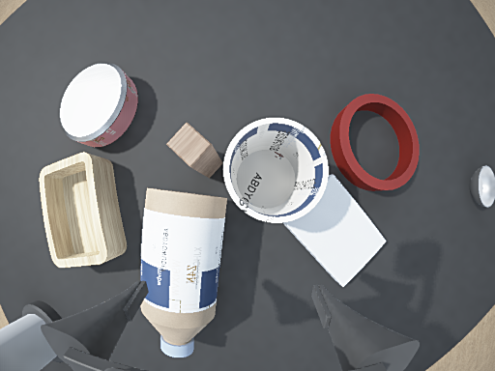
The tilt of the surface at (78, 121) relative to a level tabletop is 0 deg.
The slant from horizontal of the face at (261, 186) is 0 deg.
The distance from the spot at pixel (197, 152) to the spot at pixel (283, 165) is 97 mm.
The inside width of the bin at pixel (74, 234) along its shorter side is 59 mm.
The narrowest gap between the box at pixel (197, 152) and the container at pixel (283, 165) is 10 mm.
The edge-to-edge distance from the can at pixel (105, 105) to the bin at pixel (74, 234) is 12 mm.
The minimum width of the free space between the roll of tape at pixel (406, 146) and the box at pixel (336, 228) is 16 mm.
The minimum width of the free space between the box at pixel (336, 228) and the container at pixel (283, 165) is 4 mm.
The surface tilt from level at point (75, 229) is 0 deg.
